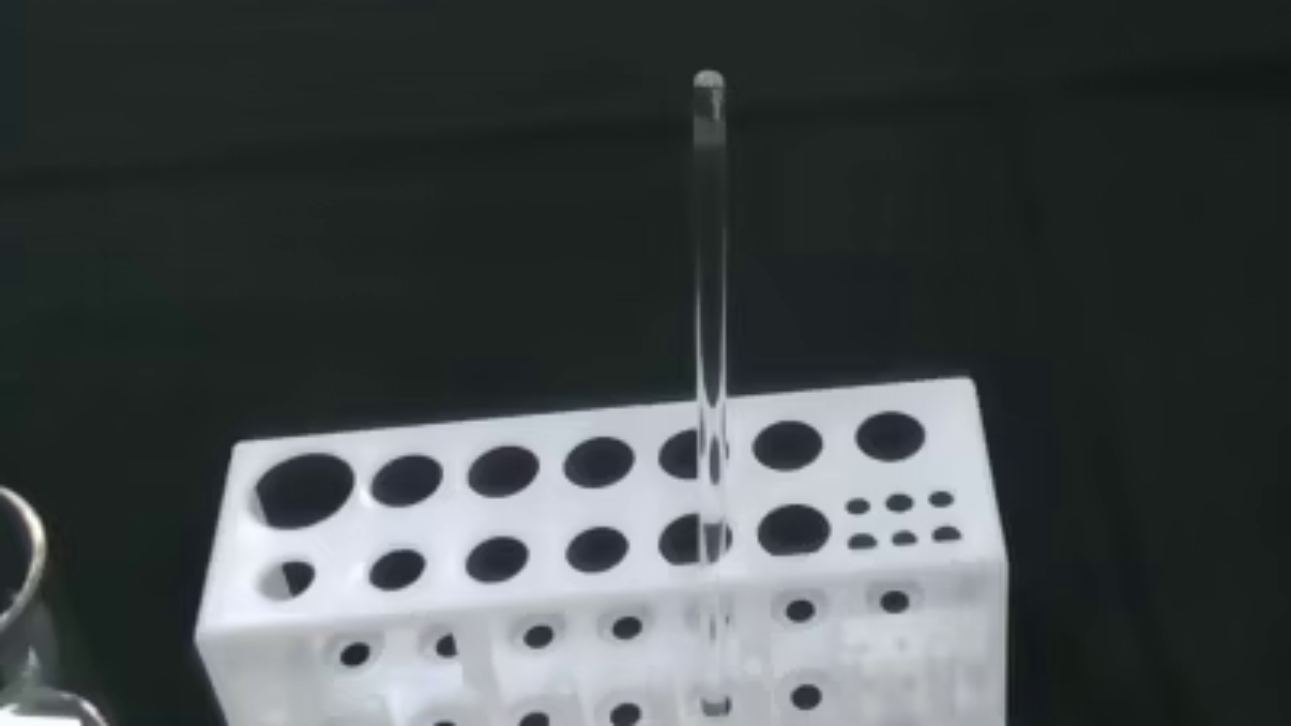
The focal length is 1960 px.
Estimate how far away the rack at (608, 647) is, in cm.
55.3
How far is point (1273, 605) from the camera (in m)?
0.65
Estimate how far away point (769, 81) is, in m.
0.87
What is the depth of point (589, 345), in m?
0.75
